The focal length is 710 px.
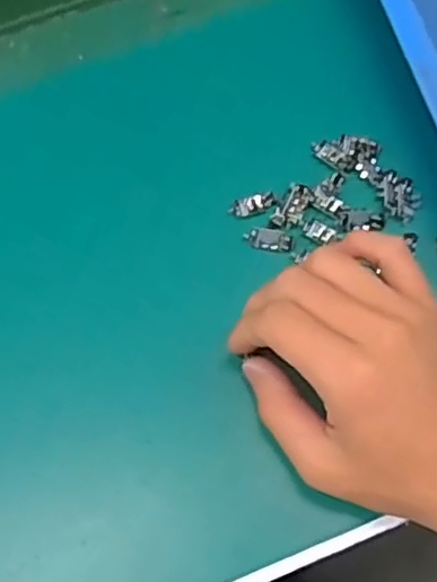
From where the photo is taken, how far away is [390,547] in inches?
39.70

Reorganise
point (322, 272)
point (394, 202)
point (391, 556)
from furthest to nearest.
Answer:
point (391, 556) → point (394, 202) → point (322, 272)

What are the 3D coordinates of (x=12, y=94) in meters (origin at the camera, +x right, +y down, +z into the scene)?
(-0.123, -0.118, 0.428)

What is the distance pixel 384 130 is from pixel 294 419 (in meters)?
0.177

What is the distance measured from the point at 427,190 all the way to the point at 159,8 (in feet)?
0.680

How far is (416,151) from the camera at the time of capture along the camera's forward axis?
0.385 m

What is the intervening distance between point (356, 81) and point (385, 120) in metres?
0.031

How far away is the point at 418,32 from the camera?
383mm

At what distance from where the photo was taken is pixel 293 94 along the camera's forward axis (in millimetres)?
413

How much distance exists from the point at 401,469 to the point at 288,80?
0.788 feet

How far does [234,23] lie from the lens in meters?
0.436

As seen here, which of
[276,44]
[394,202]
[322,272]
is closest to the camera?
[322,272]

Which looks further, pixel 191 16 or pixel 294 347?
pixel 191 16

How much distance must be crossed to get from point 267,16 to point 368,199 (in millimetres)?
141

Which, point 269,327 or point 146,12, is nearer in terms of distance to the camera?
point 269,327

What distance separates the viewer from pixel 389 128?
0.393 metres

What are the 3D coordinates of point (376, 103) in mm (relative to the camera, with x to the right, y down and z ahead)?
(90, -108, 399)

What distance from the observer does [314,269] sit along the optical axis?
0.311 metres

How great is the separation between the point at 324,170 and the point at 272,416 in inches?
5.76

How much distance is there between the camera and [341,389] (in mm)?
283

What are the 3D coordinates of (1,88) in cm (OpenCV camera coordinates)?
(-13.0, -12.2, 43.1)

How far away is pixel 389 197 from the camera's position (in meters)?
0.380

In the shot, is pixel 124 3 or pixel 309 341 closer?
pixel 309 341
